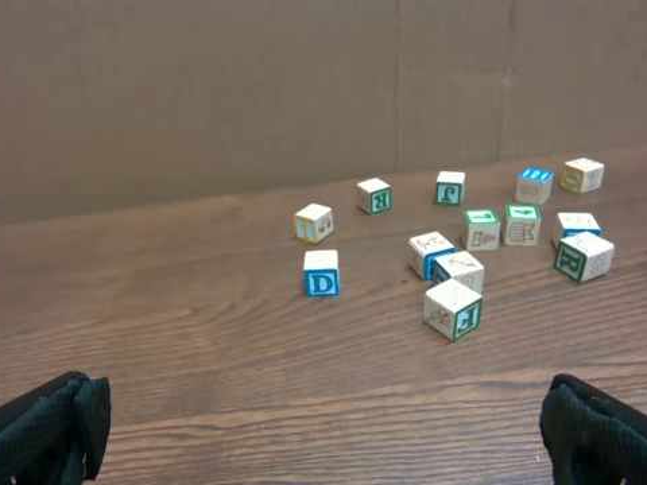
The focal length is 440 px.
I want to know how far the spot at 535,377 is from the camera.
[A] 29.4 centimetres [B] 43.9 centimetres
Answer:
A
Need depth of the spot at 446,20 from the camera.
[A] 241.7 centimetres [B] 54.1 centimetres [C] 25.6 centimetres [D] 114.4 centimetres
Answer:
B
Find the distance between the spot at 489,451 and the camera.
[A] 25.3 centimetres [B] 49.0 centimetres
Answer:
A
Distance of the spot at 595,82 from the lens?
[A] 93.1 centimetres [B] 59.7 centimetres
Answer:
B
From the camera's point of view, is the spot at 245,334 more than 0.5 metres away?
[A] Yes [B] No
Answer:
B
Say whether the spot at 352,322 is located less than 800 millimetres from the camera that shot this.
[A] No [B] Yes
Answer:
B
